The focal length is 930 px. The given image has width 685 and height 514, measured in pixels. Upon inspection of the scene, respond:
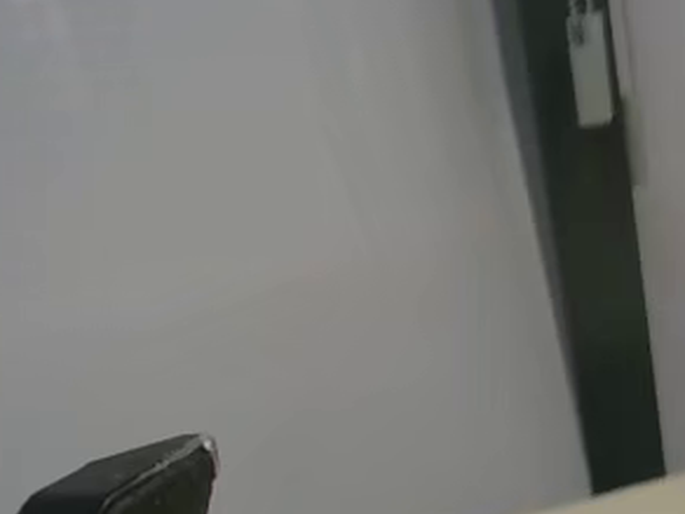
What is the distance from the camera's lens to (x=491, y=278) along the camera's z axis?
759 millimetres

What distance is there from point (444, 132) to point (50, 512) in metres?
0.670

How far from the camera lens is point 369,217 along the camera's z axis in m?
0.734

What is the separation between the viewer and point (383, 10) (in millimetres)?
702

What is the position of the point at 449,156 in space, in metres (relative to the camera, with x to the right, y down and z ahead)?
(0.085, -0.078, 0.731)

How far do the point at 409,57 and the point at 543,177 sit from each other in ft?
0.446

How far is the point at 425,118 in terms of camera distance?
722mm

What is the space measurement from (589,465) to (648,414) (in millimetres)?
70

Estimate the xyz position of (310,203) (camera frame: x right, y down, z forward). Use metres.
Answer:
(-0.022, -0.040, 0.727)

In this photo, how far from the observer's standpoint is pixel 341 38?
2.306 feet

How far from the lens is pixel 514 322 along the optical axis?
77.2 cm

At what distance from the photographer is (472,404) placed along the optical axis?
0.781 metres

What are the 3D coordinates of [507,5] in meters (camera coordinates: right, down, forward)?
(0.123, -0.184, 0.694)

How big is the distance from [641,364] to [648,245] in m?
0.108

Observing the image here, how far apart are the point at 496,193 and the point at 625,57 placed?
0.467ft

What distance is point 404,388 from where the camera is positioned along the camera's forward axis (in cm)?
76.7

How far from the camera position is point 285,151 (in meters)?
0.715

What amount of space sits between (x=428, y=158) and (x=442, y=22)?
0.101 metres
